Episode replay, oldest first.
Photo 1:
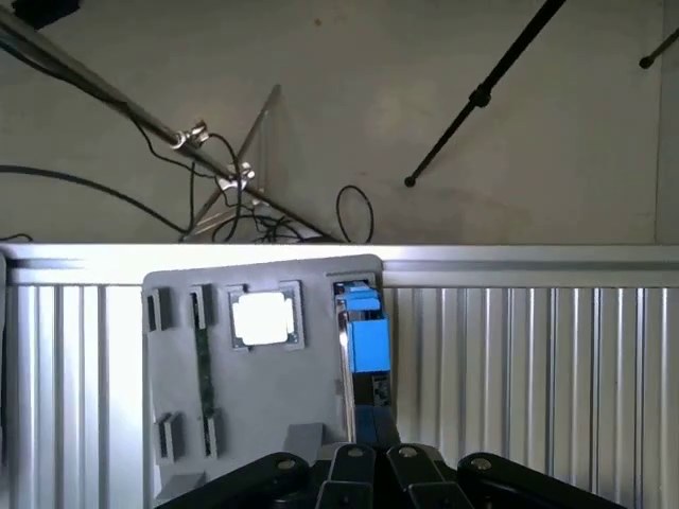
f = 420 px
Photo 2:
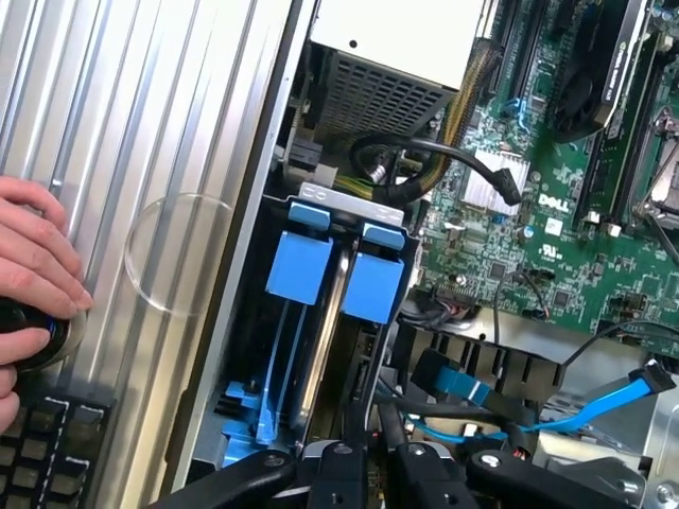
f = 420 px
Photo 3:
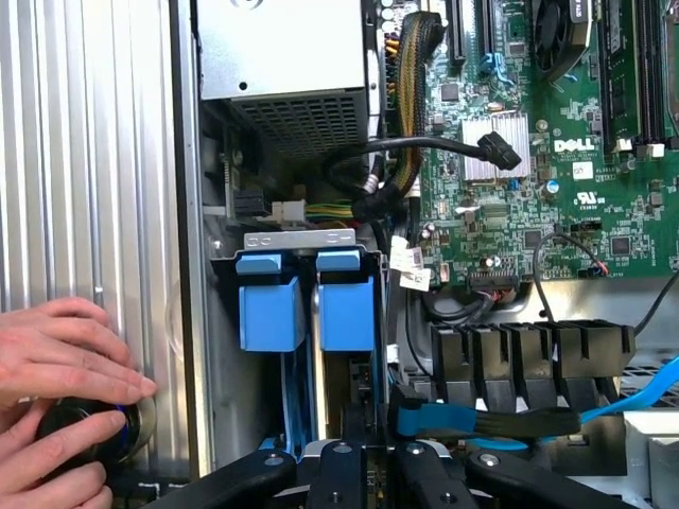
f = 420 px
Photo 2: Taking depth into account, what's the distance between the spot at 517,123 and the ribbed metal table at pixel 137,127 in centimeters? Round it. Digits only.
29
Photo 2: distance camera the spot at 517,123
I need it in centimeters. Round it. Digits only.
31
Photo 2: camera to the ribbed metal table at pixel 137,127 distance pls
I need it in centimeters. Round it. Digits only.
32
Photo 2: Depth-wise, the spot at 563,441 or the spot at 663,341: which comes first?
spot at 563,441
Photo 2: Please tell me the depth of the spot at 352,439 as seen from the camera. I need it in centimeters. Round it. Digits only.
12
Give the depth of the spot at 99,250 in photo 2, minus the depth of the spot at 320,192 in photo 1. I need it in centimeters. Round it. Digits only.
-88
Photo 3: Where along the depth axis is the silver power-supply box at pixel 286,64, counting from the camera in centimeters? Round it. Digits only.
16
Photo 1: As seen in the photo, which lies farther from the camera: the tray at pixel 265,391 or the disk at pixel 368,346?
tray
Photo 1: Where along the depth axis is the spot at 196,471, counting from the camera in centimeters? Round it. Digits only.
36
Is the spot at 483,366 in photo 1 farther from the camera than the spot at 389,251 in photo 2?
Yes.
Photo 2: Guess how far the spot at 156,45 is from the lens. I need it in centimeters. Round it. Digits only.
32
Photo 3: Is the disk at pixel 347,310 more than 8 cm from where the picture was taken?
Yes.
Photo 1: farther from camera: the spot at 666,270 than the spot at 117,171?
No.
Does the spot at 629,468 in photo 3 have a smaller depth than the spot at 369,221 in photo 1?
Yes.
